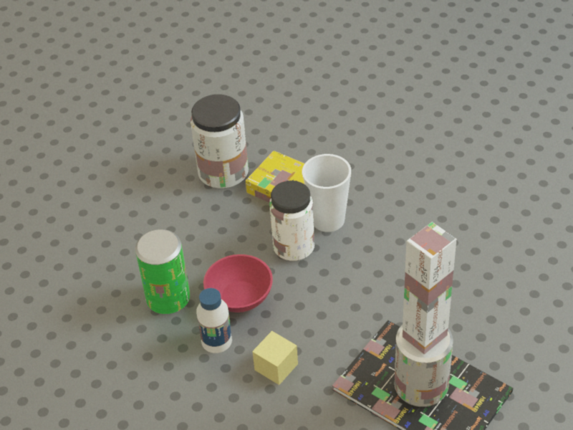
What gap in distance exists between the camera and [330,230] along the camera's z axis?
5.811ft

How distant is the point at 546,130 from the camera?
1908 millimetres

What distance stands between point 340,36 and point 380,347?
0.72 meters

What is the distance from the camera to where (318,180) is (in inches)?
69.42

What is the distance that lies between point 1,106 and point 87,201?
30.6 centimetres

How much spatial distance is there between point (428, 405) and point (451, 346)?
0.11 m

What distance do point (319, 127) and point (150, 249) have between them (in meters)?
0.47

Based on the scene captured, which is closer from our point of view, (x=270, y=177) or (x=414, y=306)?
(x=414, y=306)

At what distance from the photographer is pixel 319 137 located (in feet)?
6.31

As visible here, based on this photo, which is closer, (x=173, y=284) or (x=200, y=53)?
(x=173, y=284)

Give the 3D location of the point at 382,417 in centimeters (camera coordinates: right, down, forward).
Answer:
(13.0, 27.5, 153.5)

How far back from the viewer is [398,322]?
5.402 ft

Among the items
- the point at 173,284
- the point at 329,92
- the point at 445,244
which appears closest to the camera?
the point at 445,244

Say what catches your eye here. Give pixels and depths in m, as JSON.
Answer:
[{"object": "can", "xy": [422, 371], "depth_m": 1.470}, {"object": "box", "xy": [427, 287], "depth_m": 1.360}]

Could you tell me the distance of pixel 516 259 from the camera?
1717 mm

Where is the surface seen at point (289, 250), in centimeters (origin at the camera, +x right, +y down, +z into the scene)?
(0.5, 5.4, 171.3)

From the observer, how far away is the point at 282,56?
6.807 feet

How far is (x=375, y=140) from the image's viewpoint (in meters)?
1.91
